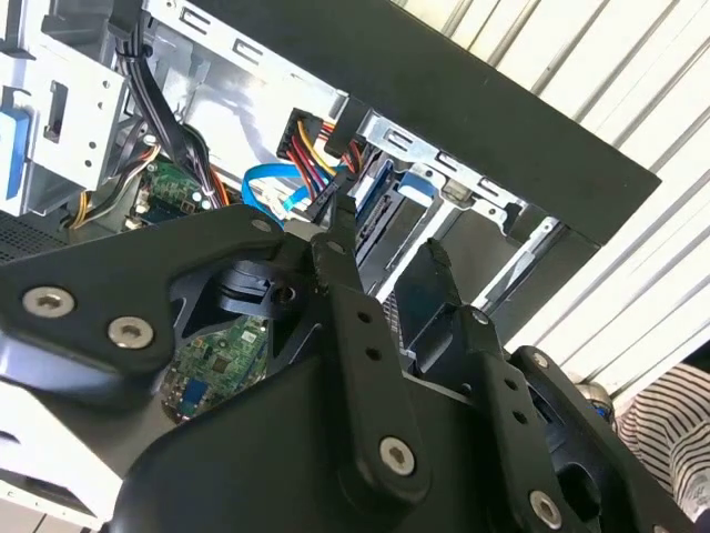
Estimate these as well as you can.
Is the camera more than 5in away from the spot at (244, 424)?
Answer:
no
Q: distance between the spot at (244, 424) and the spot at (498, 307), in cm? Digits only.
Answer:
17
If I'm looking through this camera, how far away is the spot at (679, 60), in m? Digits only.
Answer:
0.31
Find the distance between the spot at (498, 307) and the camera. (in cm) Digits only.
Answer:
22
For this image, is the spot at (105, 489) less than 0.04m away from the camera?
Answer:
no
